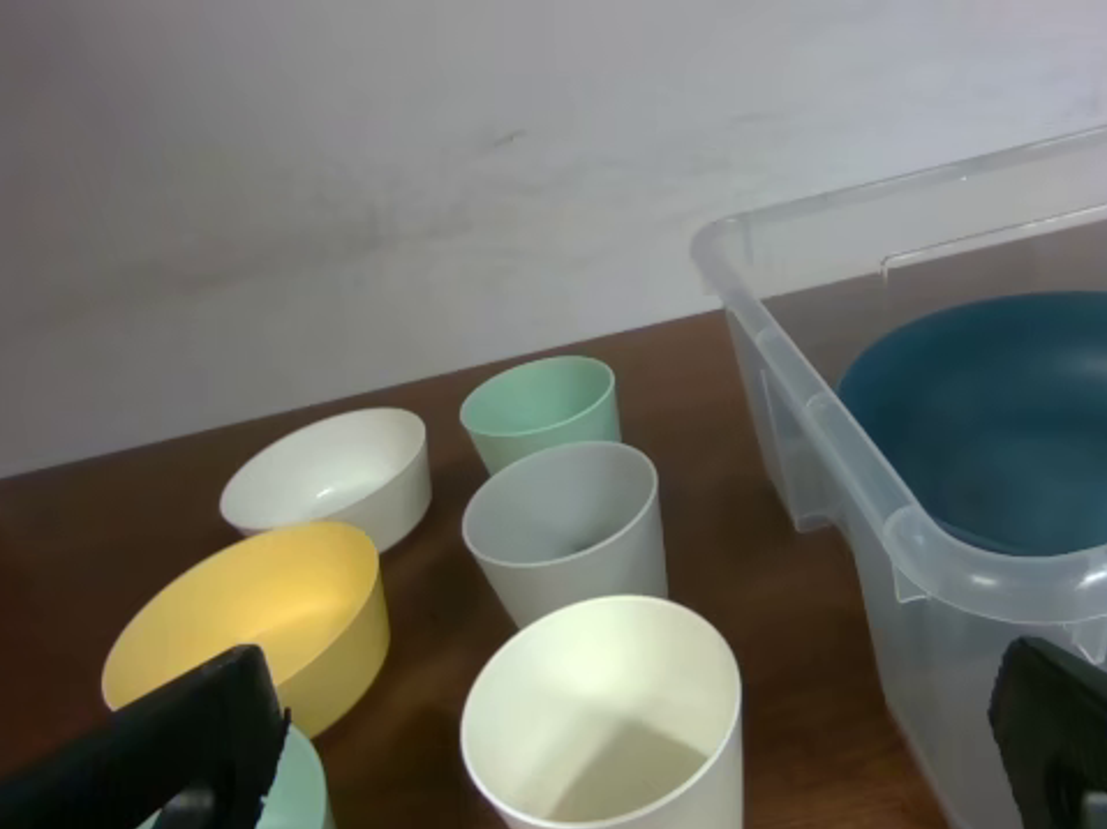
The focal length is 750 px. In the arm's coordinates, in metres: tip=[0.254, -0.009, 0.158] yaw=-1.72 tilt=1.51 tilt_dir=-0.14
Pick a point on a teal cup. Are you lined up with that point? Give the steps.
Teal cup: at (541, 405)
Where the gripper would land if it went straight down: below the image
Error right in the image ≈ -0.076 m
Error up in the image ≈ 0.284 m
Image right, in the arm's axes = (cos(yaw), sin(yaw)) = (cos(-1.72), sin(-1.72)) = (-0.149, -0.989)
Image up, in the arm's axes = (-sin(yaw), cos(yaw)) = (0.989, -0.149)
Move = error right · image right + error up · image up = -0.076 · (-0.149, -0.989) + 0.284 · (0.989, -0.149) = (0.292, 0.033) m
Target = tip + move = (0.254, -0.009) + (0.292, 0.033) = (0.546, 0.024) m
Length of the move = √(0.292² + 0.033²) = 0.294 m
Lined up (within 0.02 m)? 0.294 ≥ 0.02, so no
